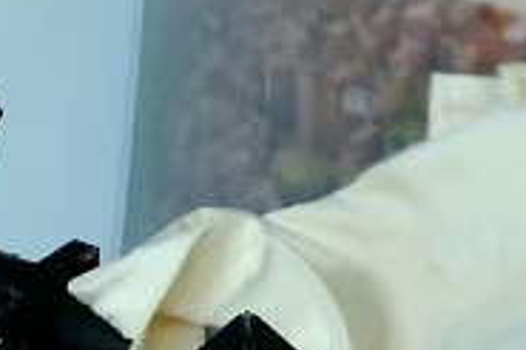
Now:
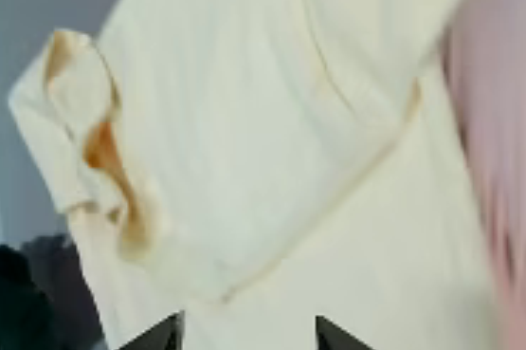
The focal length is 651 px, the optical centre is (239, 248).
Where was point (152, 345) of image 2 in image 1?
on the gripper
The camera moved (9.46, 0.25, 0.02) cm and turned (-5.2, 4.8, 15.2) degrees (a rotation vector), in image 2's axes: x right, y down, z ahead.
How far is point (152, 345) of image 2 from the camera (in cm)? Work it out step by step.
Same point in image 1: it moves with the camera, so can't triangulate
Depth ≈ 14.3 cm
